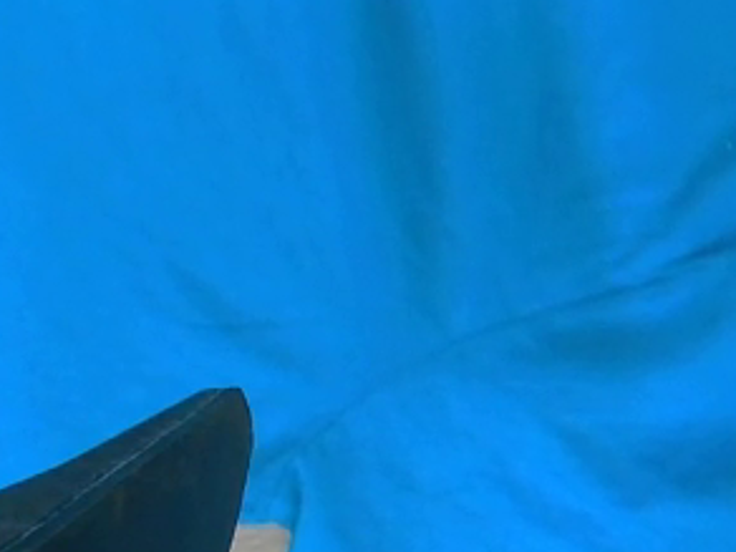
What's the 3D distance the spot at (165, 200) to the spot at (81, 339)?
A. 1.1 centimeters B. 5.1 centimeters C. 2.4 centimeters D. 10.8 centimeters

B

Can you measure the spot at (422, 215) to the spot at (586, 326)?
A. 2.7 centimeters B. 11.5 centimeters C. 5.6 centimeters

C

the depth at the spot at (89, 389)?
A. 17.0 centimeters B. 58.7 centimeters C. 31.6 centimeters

C

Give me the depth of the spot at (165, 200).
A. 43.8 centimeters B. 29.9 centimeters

B

